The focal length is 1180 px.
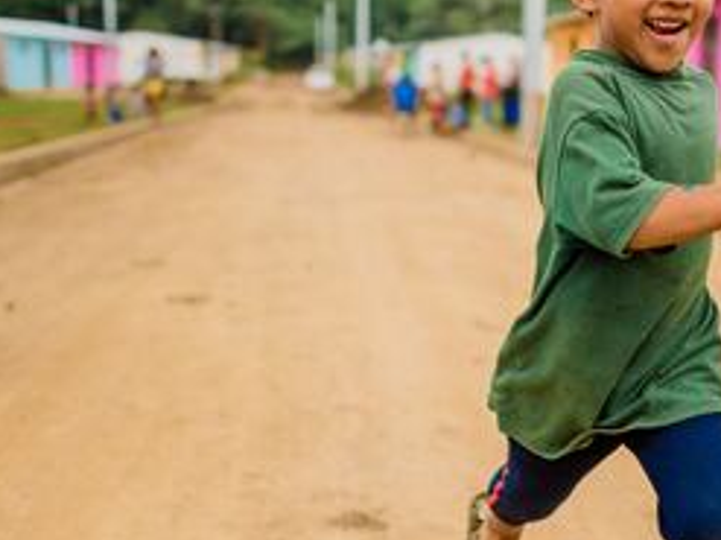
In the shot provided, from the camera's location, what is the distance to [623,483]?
3994 millimetres

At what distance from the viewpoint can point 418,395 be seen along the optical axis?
5.09m

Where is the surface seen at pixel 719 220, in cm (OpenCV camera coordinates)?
(56, -8, 181)

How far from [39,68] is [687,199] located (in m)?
53.8

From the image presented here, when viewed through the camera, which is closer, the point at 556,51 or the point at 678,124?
the point at 678,124

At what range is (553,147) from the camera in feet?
6.93

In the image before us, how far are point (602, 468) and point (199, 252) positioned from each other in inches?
215

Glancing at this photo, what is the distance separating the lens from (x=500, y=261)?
8.68 metres

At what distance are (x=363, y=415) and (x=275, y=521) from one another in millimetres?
1177

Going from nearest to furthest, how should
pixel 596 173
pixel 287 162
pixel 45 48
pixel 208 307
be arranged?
pixel 596 173
pixel 208 307
pixel 287 162
pixel 45 48

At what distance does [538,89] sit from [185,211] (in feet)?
38.4

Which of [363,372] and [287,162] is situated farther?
[287,162]

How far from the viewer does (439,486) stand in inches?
157

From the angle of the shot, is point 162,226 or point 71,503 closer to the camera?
point 71,503

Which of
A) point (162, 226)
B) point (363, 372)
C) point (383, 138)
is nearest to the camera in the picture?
point (363, 372)

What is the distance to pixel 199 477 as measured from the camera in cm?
407

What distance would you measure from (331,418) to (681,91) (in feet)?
9.32

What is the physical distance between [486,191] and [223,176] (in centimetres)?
359

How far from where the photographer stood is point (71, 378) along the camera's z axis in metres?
5.39

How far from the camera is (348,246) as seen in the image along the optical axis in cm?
938

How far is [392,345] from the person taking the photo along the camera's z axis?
19.7 ft

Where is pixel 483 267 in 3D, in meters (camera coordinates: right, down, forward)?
(0.88, -0.02, 8.41)

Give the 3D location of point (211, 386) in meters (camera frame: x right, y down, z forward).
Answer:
(-0.64, 0.51, 5.25)
